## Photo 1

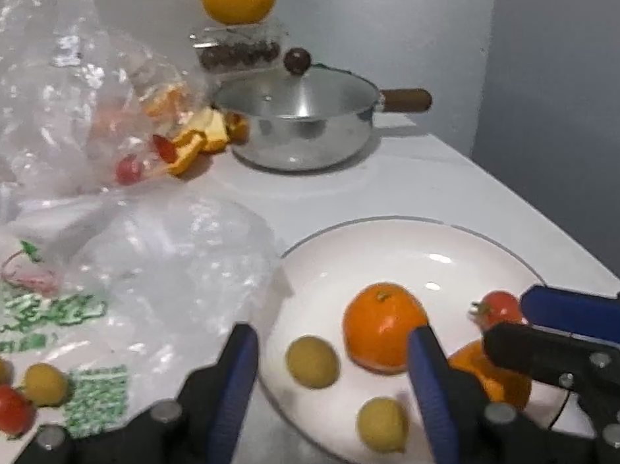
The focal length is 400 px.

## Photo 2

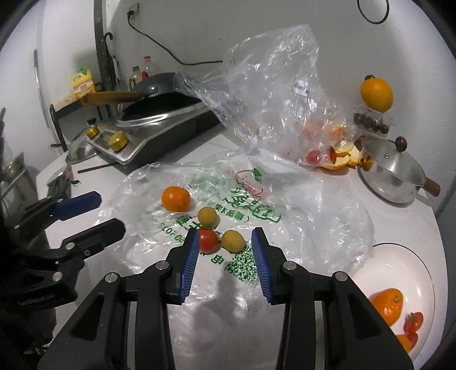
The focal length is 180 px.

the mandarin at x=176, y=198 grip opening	42 millimeters.
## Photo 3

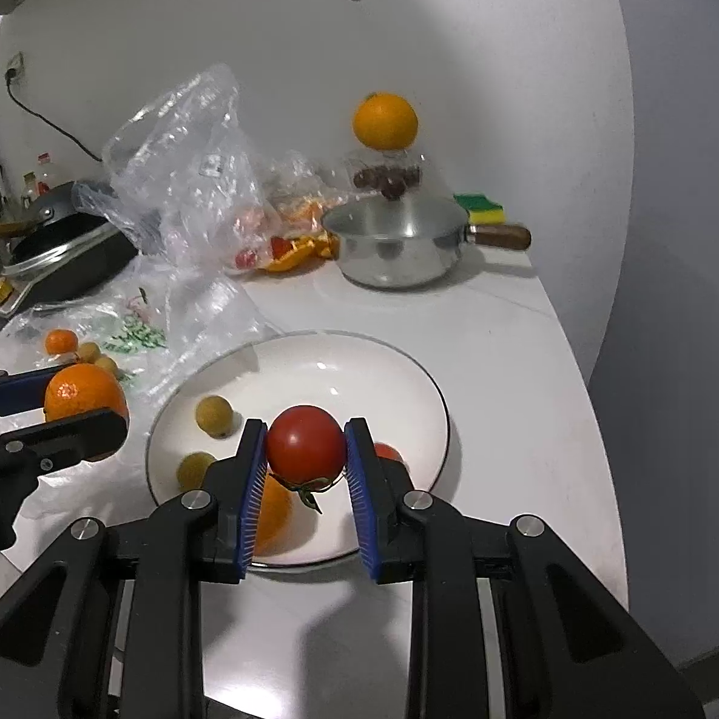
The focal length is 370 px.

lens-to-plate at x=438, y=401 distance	203 millimeters.
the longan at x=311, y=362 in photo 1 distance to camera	189 millimeters.
